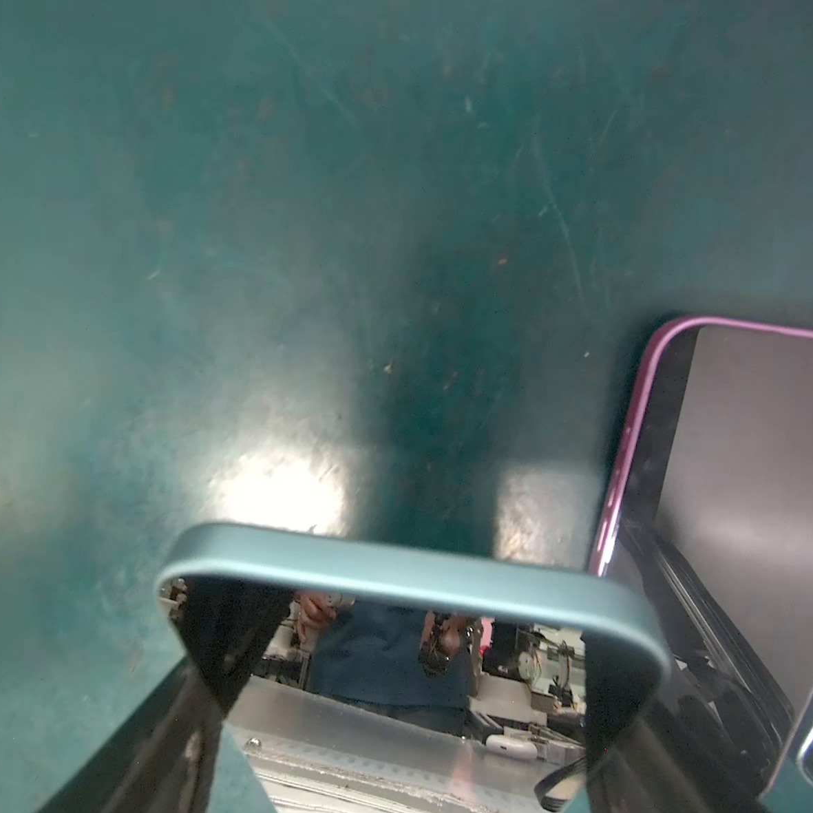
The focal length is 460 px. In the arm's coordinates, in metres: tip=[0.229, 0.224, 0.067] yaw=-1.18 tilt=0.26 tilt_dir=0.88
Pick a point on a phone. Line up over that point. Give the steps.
Phone: at (403, 565)
Spot straight below the gripper: (415, 526)
Gap right in the image ≈ 0.005 m (measured in the arm's xy plane; from this camera angle, the point appears left of the landing spot)
Gap up in the image ≈ 0.038 m (measured in the arm's xy plane; from this camera angle, the point appears below the landing spot)
Image right, in the arm's axes = (cos(yaw), sin(yaw)) = (cos(-1.18), sin(-1.18)) = (0.381, -0.925)
Image up, in the arm's axes = (-sin(yaw), cos(yaw)) = (0.925, 0.381)
Move = gap right * image right + gap up * image up = 0.005 * (0.381, -0.925) + 0.038 * (0.925, 0.381) = (0.037, 0.010) m
Goal = tip + move = (0.229, 0.224) + (0.037, 0.010) = (0.266, 0.234) m
Distance to move = sqrt(0.037^2 + 0.010^2) = 0.038 m
Lined up to begin with (within 0.02 m)? 0.038 >= 0.02, so no
